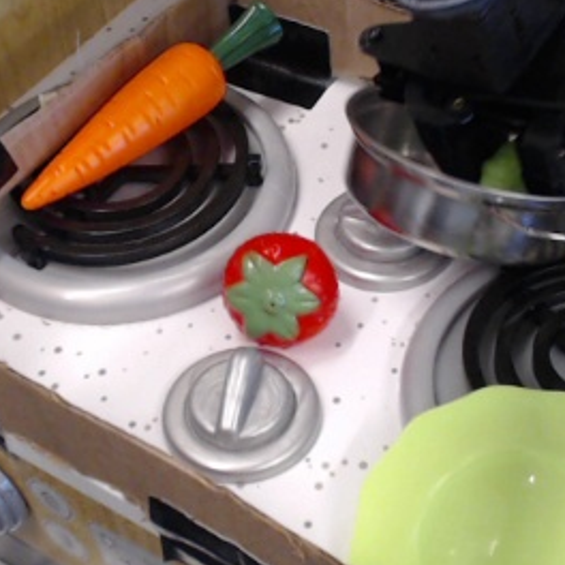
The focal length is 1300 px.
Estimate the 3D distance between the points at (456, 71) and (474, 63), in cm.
1.1
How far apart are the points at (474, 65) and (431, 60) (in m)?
0.018
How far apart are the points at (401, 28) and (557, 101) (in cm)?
7.0
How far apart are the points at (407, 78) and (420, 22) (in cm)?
5.4
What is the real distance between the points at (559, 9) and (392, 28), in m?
0.059
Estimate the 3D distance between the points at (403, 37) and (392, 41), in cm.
0.4
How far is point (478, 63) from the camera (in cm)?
40.0
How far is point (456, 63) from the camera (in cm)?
40.7
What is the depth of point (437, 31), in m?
0.399
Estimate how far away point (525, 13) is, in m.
0.400
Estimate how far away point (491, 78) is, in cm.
40.2
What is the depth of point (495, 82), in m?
0.403
